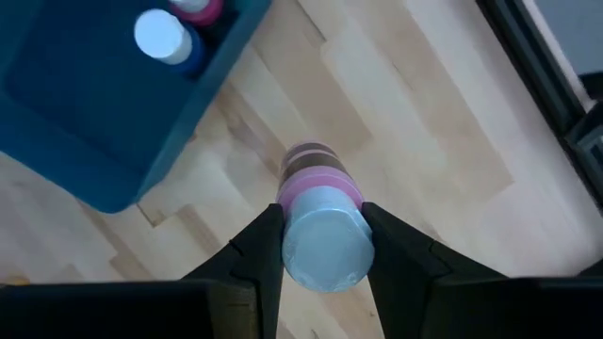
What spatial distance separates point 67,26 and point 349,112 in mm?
262

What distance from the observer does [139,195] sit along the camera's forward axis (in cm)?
22.7

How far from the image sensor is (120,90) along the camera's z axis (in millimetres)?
275

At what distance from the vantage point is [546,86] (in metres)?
0.26

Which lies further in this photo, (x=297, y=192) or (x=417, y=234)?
(x=297, y=192)

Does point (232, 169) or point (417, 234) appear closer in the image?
point (417, 234)

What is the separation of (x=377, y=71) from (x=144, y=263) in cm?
28.6

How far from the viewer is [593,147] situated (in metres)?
0.26

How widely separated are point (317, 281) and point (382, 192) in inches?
8.45

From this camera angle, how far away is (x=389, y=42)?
0.27 m

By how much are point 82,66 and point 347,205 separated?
0.29 metres

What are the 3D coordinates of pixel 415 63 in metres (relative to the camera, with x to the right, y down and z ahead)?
(0.104, -0.093, 0.275)

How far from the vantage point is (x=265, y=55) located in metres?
0.27

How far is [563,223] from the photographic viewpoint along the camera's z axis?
293 millimetres

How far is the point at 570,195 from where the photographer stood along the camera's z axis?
11.43 inches

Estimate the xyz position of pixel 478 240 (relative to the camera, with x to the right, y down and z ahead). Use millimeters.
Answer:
(173, 72, 296)

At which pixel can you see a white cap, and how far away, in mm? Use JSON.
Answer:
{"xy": [324, 247], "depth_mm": 86}

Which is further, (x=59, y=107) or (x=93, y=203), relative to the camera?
(x=59, y=107)
